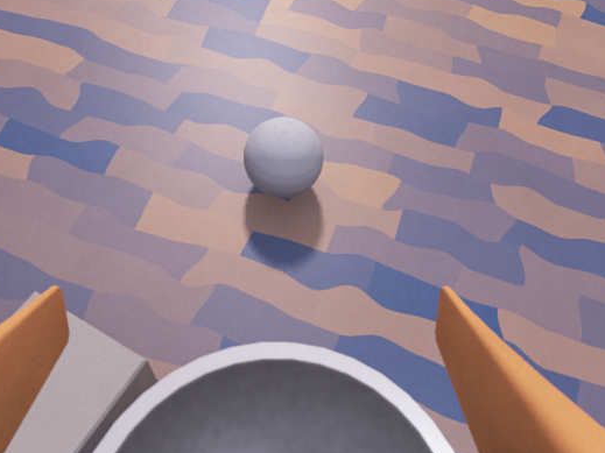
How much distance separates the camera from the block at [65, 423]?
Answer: around 16.6cm
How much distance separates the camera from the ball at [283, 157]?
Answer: around 22.5cm
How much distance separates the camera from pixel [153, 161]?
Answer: around 25.8cm
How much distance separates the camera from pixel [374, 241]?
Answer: around 24.4cm
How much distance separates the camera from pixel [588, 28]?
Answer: around 33.8cm
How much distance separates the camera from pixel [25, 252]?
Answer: around 22.8cm
